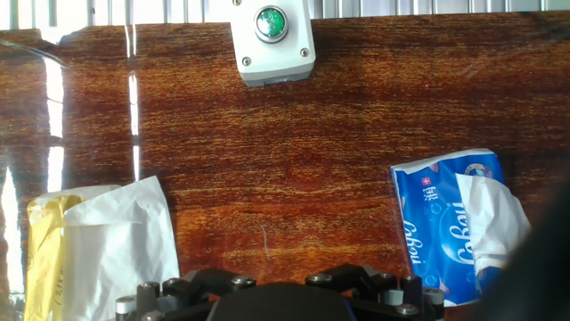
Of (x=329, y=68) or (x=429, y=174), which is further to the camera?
(x=329, y=68)

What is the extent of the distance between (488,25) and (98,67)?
0.414 m

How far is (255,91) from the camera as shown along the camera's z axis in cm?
42.5

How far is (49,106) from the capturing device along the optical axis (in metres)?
0.420

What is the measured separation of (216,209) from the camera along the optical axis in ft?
1.388

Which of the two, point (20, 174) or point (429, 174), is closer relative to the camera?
point (429, 174)

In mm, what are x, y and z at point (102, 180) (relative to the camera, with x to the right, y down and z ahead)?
(-192, 25, 421)

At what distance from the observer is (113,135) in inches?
16.59

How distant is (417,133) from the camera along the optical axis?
42.9cm

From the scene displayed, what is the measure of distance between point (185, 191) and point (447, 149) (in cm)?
28.1

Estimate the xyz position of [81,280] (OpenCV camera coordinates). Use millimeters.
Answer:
(-194, 116, 381)

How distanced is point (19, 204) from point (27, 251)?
49 mm

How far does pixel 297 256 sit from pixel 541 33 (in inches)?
13.89

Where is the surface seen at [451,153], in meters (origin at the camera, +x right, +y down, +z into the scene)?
(0.158, -0.003, 0.388)

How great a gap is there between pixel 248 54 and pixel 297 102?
92 mm

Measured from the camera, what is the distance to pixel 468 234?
376mm

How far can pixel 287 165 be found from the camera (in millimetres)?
425

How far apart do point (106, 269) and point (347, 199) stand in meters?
0.249

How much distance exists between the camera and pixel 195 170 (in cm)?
42.3

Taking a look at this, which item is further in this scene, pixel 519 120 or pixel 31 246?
pixel 519 120

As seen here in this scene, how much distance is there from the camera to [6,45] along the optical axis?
0.420 m
